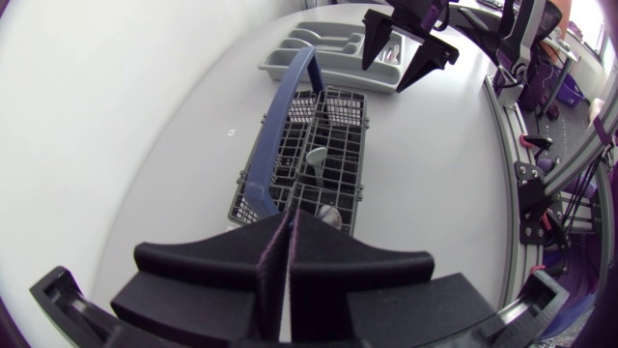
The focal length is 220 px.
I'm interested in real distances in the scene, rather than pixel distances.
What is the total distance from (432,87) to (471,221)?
33.2cm

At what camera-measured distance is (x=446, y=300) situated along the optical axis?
30 millimetres

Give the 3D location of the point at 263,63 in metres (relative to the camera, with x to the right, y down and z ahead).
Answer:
(-0.096, -0.245, 0.528)

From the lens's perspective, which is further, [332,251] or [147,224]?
[147,224]

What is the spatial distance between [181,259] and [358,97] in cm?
31.9

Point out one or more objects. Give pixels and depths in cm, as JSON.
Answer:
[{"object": "basket", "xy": [319, 159], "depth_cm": 25.7}]

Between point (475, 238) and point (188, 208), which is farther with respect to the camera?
point (188, 208)

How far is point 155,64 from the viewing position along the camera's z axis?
50.3cm

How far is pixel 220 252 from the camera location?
4.7 centimetres

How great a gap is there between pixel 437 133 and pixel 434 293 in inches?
17.17

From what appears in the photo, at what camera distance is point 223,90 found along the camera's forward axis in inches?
23.68

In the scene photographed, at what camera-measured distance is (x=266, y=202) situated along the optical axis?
167 mm

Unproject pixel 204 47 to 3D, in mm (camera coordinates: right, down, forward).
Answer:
(-347, -397, 668)

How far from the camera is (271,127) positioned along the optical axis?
0.180 metres

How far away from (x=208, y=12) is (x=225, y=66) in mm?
237

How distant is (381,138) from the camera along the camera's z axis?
0.403 meters

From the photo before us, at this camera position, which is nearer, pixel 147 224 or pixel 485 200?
pixel 485 200

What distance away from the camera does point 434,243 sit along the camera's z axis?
0.921ft
